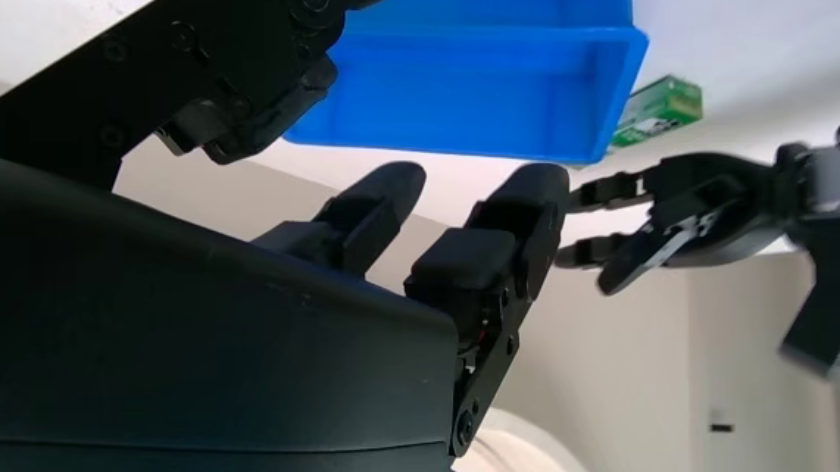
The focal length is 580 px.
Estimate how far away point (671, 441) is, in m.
1.14
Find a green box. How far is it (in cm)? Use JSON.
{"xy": [668, 103], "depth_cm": 41.8}
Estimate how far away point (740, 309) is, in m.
1.72
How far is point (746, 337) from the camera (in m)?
1.72
